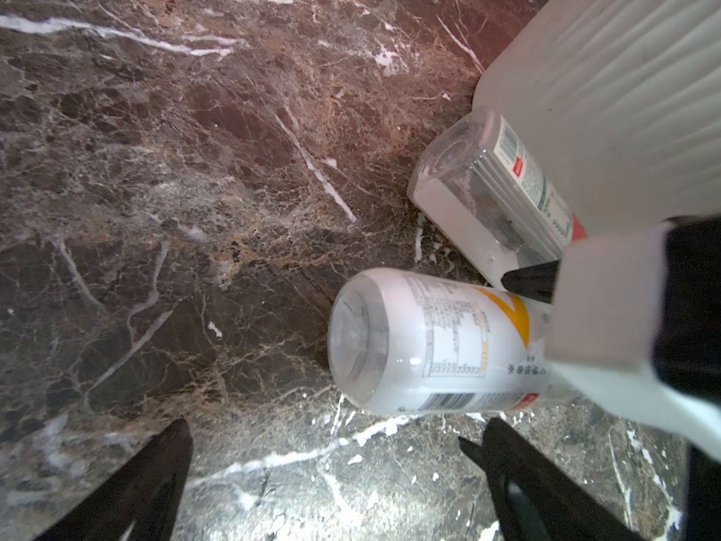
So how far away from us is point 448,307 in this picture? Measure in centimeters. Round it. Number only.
14
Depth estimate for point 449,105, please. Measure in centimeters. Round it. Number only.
28
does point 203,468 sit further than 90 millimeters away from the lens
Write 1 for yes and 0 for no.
1
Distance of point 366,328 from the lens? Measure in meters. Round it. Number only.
0.14
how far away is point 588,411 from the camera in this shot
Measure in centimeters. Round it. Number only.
28
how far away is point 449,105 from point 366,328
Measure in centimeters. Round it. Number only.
23
